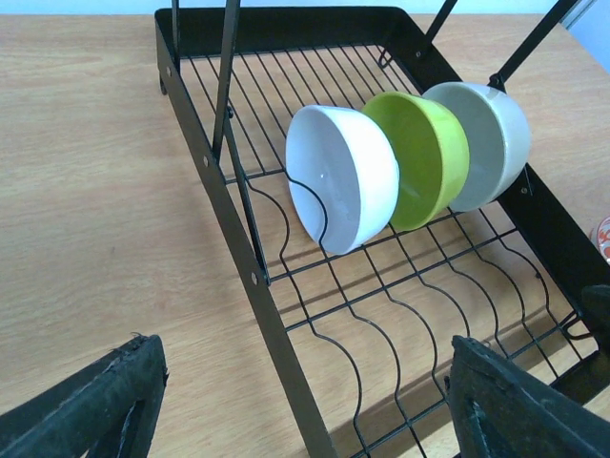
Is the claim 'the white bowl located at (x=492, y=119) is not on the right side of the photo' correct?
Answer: No.
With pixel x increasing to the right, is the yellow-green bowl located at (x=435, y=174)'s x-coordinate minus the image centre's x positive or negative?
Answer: Positive.
